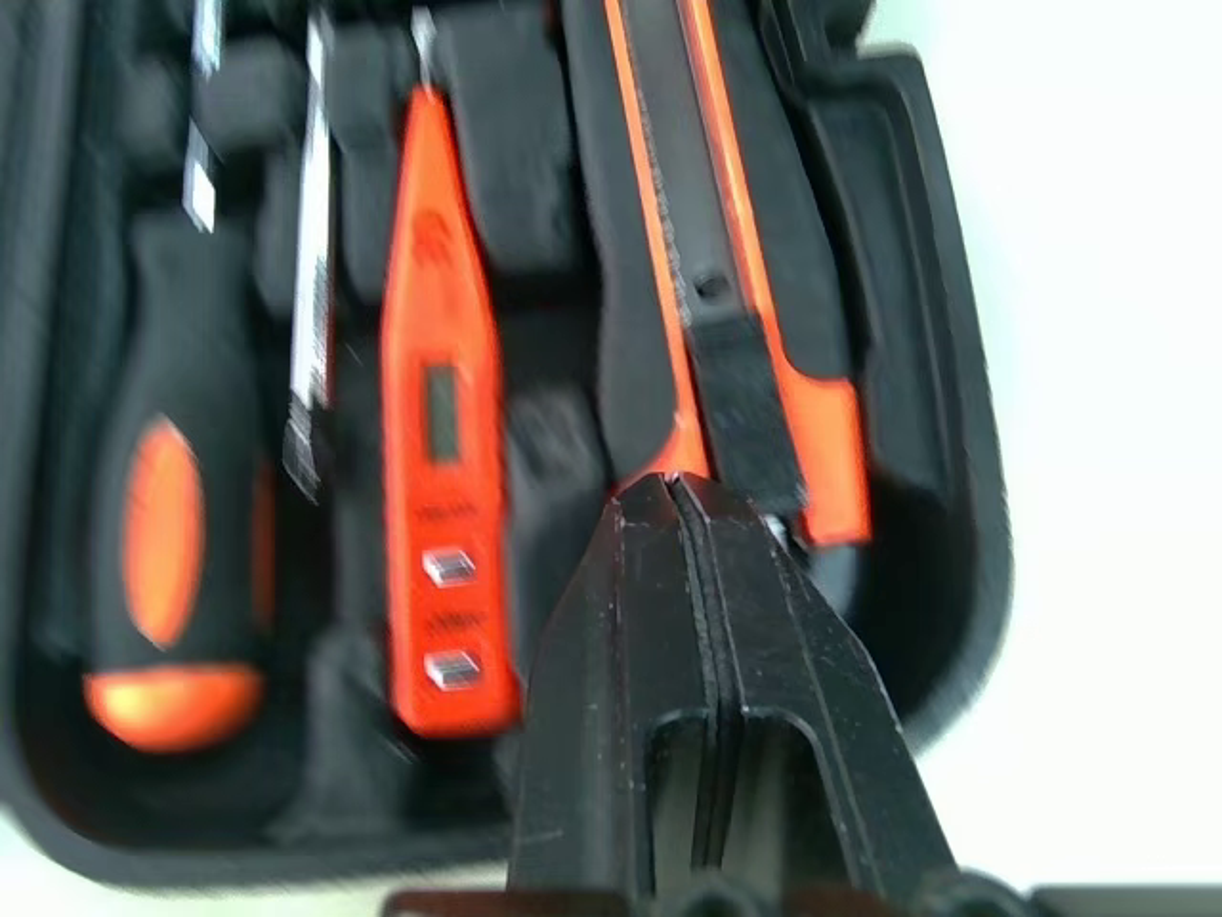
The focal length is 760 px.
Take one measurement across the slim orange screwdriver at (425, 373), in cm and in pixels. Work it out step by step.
Physical span ≈ 1.8 cm
Edges: (381, 376), (500, 370)
Apparent span = √((500 - 381)² + (376 - 370)²) = 119 px
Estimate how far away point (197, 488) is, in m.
0.108
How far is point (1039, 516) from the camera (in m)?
0.119
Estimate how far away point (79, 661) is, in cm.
10.7
